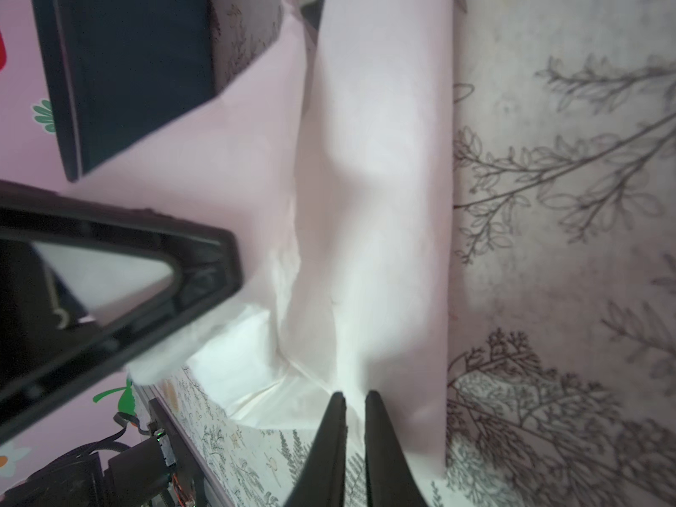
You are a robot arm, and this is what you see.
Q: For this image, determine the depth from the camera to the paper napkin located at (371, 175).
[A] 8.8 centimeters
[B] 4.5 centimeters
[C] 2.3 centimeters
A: A
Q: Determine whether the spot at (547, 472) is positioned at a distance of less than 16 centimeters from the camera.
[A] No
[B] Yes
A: B
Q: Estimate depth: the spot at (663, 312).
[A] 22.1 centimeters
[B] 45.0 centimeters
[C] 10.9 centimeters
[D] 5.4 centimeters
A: D
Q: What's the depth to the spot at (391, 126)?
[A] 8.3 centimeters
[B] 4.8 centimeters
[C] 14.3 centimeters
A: A
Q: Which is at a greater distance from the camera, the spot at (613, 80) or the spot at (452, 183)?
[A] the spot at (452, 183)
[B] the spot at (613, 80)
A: A
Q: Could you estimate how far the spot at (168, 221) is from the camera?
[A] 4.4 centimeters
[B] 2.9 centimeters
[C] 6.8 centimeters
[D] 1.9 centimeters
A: C
